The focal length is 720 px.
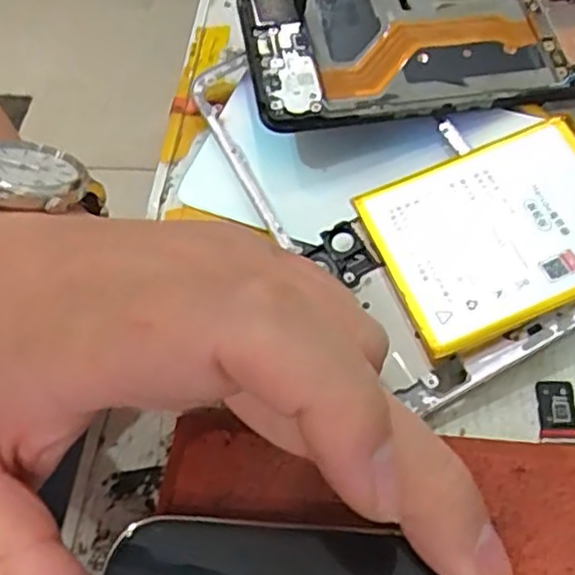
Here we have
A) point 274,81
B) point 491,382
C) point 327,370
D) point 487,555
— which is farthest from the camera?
point 274,81

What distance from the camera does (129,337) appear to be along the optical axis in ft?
0.453

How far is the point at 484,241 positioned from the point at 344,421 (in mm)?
109

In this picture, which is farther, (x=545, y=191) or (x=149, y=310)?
(x=545, y=191)

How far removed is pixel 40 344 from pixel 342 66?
5.99 inches

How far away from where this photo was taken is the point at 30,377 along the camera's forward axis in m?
0.149

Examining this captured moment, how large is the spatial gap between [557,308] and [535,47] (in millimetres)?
107

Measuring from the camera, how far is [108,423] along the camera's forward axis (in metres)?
0.218

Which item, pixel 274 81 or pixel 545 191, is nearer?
pixel 545 191

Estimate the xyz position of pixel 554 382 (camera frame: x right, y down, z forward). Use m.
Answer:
(0.078, 0.028, 0.209)

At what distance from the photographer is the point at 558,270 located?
0.680ft

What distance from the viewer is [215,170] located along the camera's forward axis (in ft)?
0.884

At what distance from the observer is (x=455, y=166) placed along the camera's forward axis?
22.7 centimetres

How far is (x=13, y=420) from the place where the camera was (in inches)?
6.31

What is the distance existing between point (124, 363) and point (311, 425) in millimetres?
38

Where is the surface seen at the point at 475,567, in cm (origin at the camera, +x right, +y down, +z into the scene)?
(3.7, 5.5, 14.4)

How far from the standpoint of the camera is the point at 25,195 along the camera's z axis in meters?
0.218

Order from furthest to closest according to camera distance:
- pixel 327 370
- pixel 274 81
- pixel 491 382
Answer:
pixel 274 81 → pixel 491 382 → pixel 327 370

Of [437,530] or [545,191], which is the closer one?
[437,530]

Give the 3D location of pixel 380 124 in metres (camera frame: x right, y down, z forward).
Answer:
(0.032, -0.056, 0.244)

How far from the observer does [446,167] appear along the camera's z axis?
22.8 centimetres

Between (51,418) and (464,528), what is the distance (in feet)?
0.288
